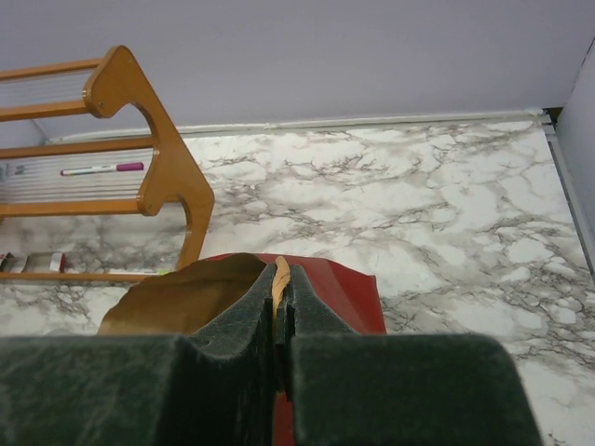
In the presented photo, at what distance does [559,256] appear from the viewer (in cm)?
49.9

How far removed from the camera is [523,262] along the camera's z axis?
505mm

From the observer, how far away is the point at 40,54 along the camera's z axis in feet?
2.40

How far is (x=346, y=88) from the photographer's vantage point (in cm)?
70.0

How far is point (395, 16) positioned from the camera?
57.7cm

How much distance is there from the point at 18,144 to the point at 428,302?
98.2 cm

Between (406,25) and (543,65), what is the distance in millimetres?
244

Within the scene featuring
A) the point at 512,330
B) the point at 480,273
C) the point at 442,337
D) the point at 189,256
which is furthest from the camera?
the point at 189,256

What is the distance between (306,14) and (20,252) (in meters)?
0.69

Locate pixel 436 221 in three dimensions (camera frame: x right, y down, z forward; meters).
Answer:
(0.216, -0.003, 0.569)

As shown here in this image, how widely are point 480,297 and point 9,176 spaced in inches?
29.09

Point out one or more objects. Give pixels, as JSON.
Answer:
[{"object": "red bag", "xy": [340, 289]}]

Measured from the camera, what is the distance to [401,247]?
555mm

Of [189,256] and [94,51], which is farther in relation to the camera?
[94,51]

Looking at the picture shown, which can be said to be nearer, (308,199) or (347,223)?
(347,223)

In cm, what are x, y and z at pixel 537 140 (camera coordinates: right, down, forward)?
(41.3, -14.2, 62.1)

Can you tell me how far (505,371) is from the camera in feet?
0.11

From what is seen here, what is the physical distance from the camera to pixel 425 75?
655 millimetres
